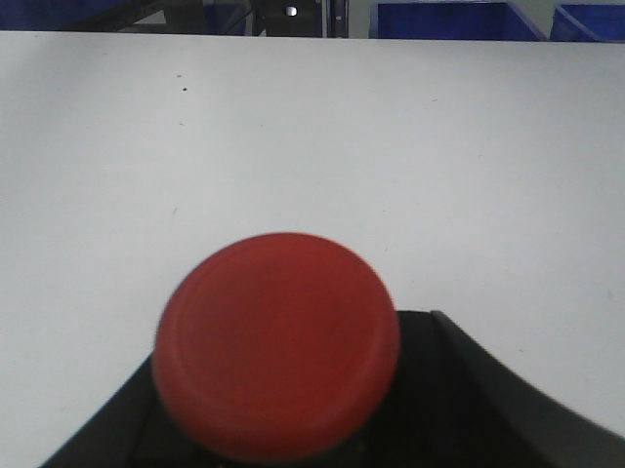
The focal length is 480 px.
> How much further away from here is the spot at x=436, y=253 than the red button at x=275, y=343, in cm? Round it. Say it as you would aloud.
ten centimetres
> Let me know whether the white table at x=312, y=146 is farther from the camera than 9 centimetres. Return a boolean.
true
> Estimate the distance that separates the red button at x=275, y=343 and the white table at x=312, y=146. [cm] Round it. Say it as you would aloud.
fifteen centimetres
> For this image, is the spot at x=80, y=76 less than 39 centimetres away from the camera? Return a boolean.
true
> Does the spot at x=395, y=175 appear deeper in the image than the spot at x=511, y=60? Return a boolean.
false
